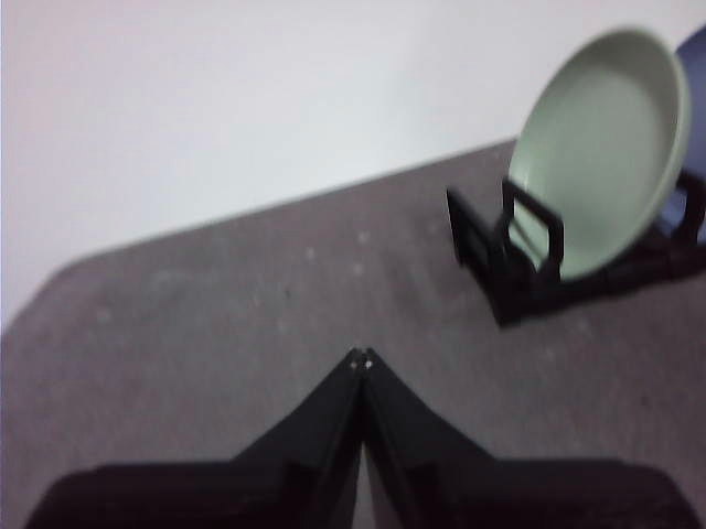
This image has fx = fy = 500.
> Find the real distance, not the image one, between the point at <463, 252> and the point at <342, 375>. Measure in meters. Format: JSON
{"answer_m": 0.372}
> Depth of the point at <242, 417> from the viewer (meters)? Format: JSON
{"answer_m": 0.369}
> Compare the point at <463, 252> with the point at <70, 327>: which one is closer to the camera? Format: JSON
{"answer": "point at <463, 252>"}
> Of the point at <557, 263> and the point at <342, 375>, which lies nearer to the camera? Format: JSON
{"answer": "point at <342, 375>"}
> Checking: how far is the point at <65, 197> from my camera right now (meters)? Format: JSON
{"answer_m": 0.704}
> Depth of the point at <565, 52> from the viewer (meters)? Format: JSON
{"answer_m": 0.726}
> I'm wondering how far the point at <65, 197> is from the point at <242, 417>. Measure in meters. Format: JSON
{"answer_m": 0.510}
